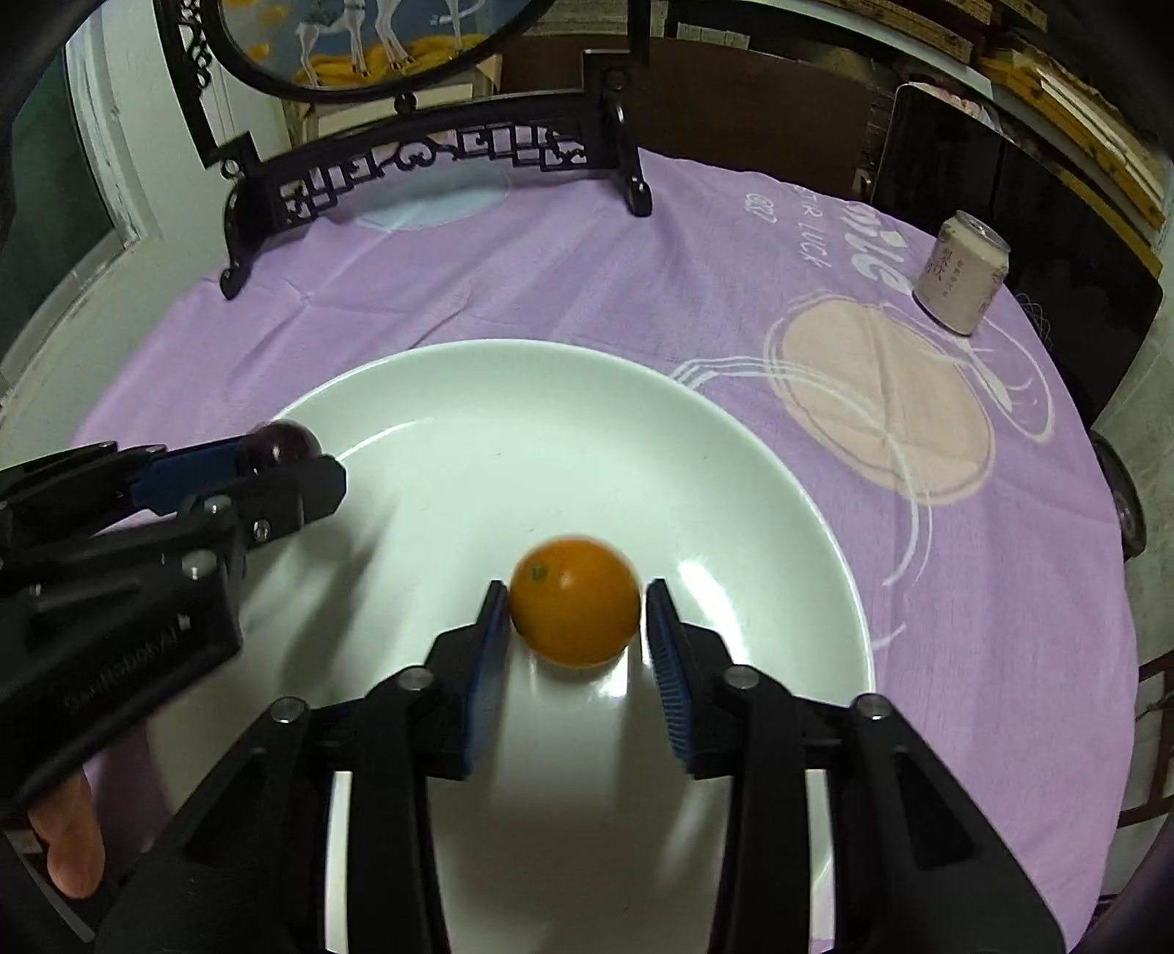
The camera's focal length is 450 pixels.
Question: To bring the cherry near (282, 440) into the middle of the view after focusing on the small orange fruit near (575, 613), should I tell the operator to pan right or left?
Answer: left

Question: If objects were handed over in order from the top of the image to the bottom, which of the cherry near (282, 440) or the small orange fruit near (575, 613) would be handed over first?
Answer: the cherry

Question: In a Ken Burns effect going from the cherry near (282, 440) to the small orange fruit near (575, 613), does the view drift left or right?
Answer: right

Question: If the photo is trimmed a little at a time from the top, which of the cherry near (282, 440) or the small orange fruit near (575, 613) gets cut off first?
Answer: the cherry

